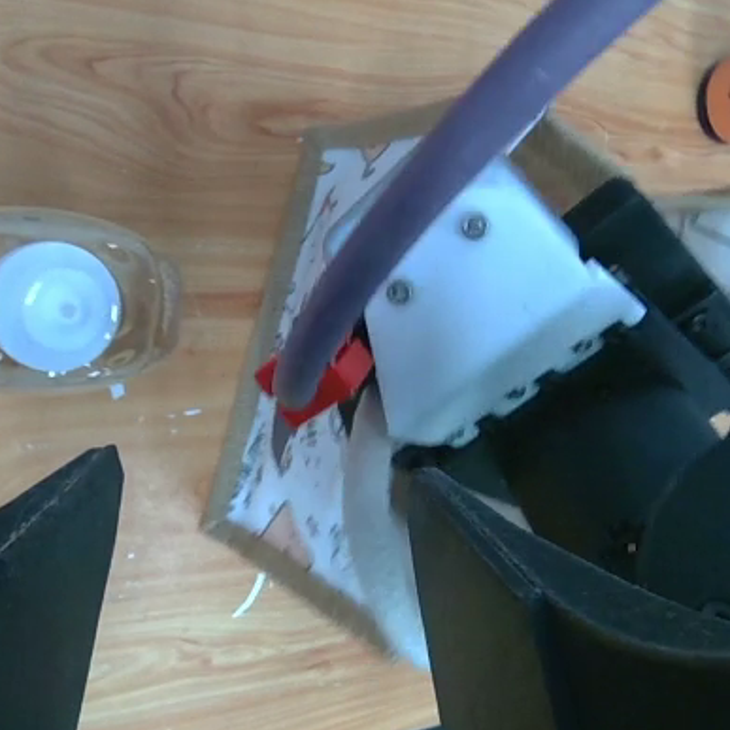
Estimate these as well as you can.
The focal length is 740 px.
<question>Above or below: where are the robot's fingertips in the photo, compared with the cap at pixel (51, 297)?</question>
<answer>below</answer>
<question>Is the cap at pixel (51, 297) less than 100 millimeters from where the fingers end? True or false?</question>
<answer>true</answer>
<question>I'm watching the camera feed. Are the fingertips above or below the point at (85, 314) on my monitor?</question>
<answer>below</answer>
